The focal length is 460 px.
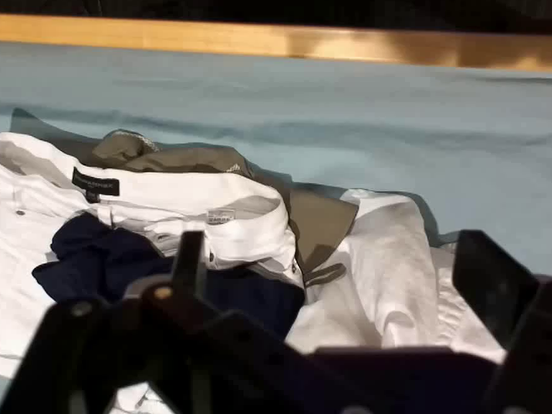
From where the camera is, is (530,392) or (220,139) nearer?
(530,392)

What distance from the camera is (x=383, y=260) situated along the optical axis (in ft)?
1.383

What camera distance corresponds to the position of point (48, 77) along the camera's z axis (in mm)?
484

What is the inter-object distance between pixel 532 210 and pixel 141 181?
37.9 centimetres

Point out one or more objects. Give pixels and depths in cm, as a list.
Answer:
- olive garment (322, 223): 46.8 cm

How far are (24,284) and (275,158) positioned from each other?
36.3 cm

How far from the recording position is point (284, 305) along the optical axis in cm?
46.8

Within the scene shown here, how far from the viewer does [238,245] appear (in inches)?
18.65

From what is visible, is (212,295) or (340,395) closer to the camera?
(340,395)

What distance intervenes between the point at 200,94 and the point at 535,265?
0.365 m

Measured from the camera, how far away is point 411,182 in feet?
1.493

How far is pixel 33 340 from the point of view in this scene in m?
0.097

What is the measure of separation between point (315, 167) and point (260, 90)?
0.094 meters

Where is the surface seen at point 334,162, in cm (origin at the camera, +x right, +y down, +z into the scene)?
(5.7, -4.4, 46.3)

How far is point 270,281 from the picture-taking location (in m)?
0.471

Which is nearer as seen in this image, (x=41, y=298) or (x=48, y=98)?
(x=48, y=98)

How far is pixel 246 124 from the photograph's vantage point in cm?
46.7

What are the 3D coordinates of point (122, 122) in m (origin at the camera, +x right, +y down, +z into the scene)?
(-0.168, -0.092, 0.494)
